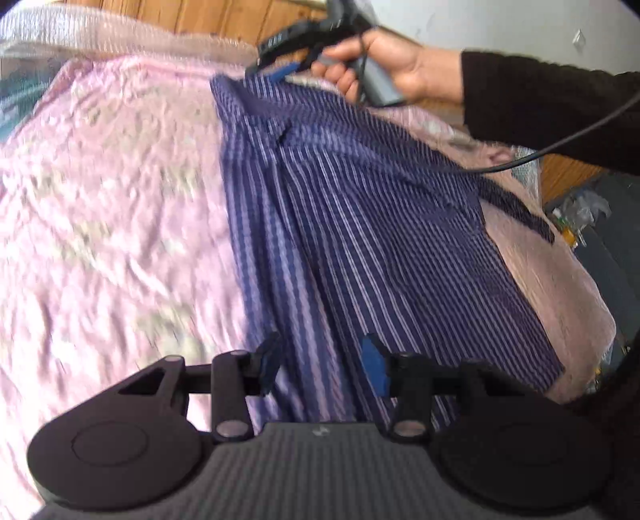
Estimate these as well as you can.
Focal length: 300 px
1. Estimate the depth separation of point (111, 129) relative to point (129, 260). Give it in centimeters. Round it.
The depth of point (111, 129) minus the depth of point (129, 260) comes out to 9 centimetres.
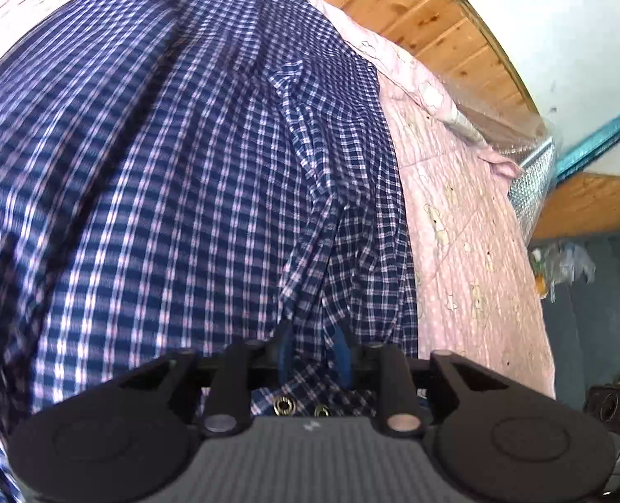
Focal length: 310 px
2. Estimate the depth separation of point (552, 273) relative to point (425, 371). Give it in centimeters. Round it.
The depth of point (552, 273) minus the depth of point (425, 371) comes out to 119 centimetres.
